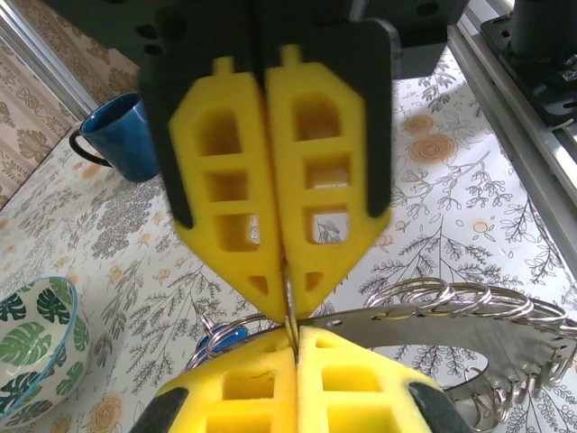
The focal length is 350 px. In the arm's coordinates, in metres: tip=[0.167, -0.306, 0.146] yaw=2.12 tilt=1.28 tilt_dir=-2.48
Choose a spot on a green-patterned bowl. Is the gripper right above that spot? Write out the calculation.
Green-patterned bowl: at (32, 347)
Spot straight below the gripper: (298, 345)
Gap right in the image ≈ -0.286 m
Gap up in the image ≈ 0.096 m
Image right, in the arm's axes = (cos(yaw), sin(yaw)) = (cos(2.12), sin(2.12)) = (-0.522, 0.853)
Image up, in the arm's axes = (-sin(yaw), cos(yaw)) = (-0.853, -0.522)
Move = gap right × image right + gap up × image up = -0.286 × (-0.522, 0.853) + 0.096 × (-0.853, -0.522) = (0.067, -0.294) m
New position = tip + move = (0.167, -0.306) + (0.067, -0.294) = (0.234, -0.600) m
Distance to move = √(0.067² + (-0.294)²) = 0.302 m
Lined up (within 0.02 m)? 0.302 ≥ 0.02, so no
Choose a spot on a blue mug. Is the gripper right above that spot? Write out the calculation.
Blue mug: at (126, 137)
Spot straight below the gripper: (298, 345)
Gap right in the image ≈ -0.228 m
Gap up in the image ≈ 0.319 m
Image right, in the arm's axes = (cos(yaw), sin(yaw)) = (cos(2.12), sin(2.12)) = (-0.522, 0.853)
Image up, in the arm's axes = (-sin(yaw), cos(yaw)) = (-0.853, -0.522)
Move = gap right × image right + gap up × image up = -0.228 × (-0.522, 0.853) + 0.319 × (-0.853, -0.522) = (-0.153, -0.361) m
New position = tip + move = (0.167, -0.306) + (-0.153, -0.361) = (0.014, -0.667) m
Distance to move = √((-0.153)² + (-0.361)²) = 0.392 m
Lined up (within 0.02 m)? 0.392 ≥ 0.02, so no
